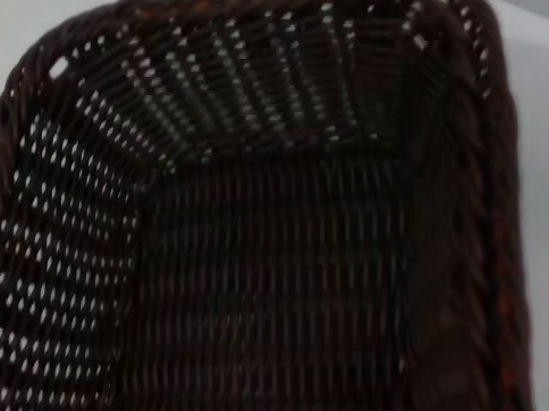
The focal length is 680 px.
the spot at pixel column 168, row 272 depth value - 35.7 cm
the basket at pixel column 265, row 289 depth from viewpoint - 33.6 cm
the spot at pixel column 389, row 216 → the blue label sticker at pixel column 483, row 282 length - no blue label sticker visible
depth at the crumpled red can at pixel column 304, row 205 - not in view
